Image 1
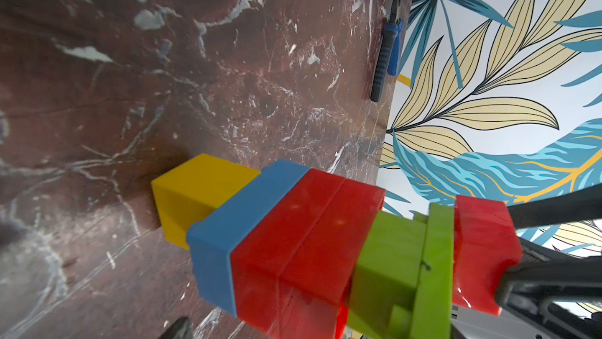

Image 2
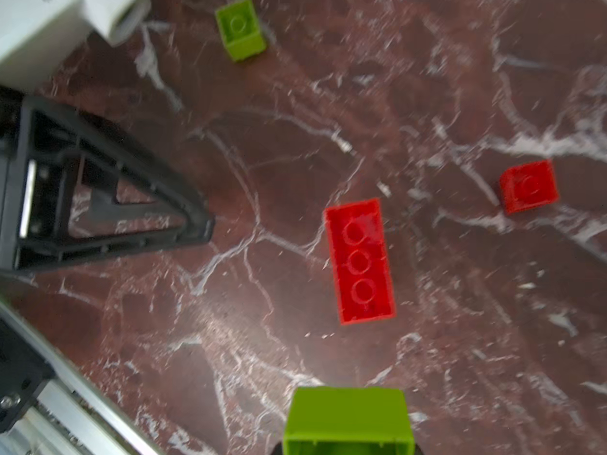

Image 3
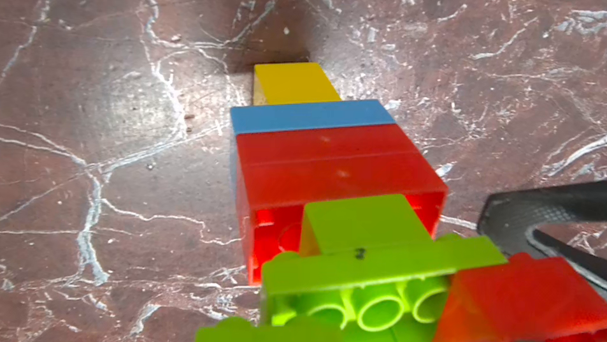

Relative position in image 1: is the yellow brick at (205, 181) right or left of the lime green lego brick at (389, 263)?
left

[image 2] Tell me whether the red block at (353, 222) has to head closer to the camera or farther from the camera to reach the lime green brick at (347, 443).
closer

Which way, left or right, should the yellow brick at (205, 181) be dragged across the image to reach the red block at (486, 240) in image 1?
right

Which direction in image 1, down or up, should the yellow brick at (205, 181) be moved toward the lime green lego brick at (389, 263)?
down

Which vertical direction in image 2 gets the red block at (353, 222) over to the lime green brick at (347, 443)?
down

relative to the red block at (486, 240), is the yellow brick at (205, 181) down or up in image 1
up

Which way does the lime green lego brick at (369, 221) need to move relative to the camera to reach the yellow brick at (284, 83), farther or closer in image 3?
farther

